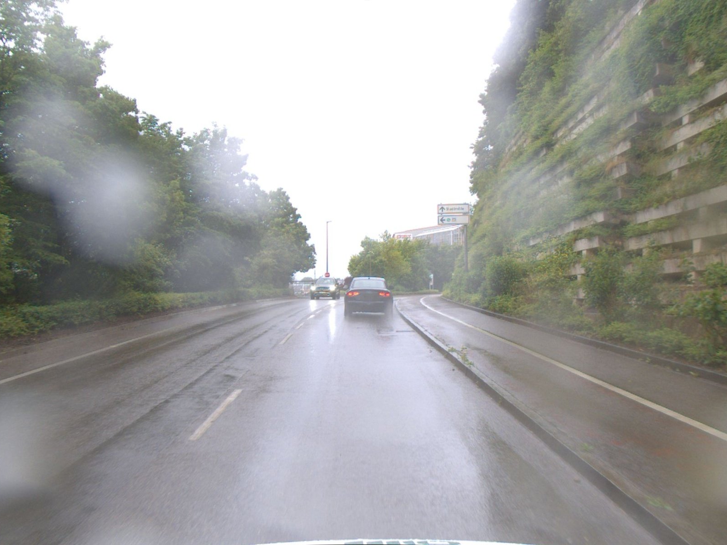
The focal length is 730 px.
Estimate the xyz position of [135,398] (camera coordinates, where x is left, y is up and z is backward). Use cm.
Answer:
(279, -147, -899)

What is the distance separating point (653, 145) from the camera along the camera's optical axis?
696 inches

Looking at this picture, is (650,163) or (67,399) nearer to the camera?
(67,399)

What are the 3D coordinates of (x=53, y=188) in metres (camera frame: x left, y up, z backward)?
(8.39, 2.17, -19.88)

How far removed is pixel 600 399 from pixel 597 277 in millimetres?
6266

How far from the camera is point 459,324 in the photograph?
64.7 feet

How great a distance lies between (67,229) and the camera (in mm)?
21198

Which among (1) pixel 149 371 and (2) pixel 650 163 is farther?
(2) pixel 650 163

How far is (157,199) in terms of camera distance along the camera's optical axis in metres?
19.8

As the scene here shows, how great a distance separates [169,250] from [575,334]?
2089 centimetres

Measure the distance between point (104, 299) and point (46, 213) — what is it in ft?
12.1

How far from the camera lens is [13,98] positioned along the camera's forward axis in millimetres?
18693

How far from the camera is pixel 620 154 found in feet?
60.7

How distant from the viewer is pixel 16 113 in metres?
16.9

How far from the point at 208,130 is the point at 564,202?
23.3 metres

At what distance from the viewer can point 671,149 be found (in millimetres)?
17129

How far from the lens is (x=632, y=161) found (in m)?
17.7

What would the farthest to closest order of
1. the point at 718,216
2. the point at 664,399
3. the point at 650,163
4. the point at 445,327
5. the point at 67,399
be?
the point at 445,327 > the point at 650,163 > the point at 718,216 > the point at 67,399 > the point at 664,399

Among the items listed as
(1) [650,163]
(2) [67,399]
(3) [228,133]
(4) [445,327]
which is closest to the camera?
(2) [67,399]

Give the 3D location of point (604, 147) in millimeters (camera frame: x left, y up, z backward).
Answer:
(-6304, 3113, -19177)

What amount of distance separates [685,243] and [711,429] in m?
9.07

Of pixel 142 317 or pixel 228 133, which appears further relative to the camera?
pixel 228 133

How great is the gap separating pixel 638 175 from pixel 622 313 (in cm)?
495
